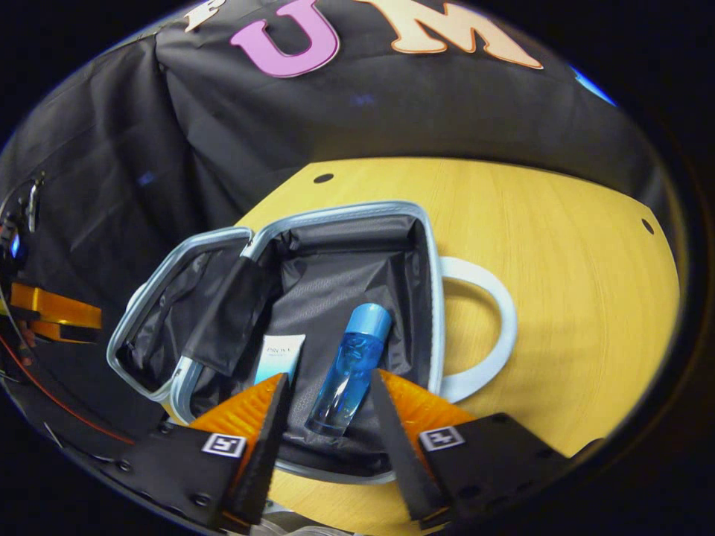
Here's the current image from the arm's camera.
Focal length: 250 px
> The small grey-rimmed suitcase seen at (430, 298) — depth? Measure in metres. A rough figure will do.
0.19 metres
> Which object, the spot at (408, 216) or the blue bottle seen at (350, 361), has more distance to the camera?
the spot at (408, 216)
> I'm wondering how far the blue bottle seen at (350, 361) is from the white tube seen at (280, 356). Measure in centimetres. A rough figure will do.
10 centimetres
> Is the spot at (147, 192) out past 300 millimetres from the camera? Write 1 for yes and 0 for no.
1
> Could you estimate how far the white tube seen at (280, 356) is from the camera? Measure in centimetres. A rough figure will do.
24 centimetres
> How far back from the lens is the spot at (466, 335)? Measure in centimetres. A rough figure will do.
23 centimetres
